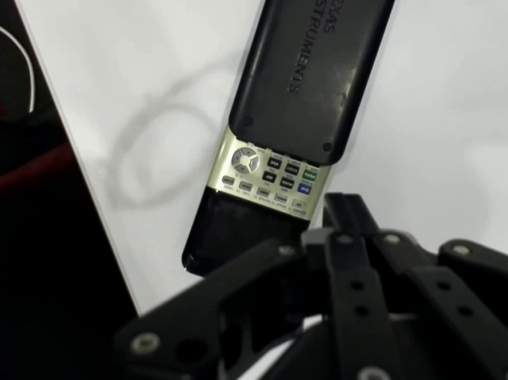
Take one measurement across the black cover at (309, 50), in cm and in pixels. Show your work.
Physical size: about 8.0 cm
Endpoints: (255, 33), (370, 69)
Size in pixels = sqrt((370 - 255)^2 + (69 - 33)^2) = 121 px
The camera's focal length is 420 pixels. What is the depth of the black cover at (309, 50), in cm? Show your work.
Distance = focal length * physical size / size in pixels = 420 * 8.0 / 121 = 27.8 cm
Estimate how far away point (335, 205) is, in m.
0.153
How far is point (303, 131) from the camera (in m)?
0.284
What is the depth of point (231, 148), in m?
0.286
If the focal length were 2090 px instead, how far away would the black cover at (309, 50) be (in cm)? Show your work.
Distance = focal length * physical size / size in pixels = 2090 * 8.0 / 121 = 138.2 cm
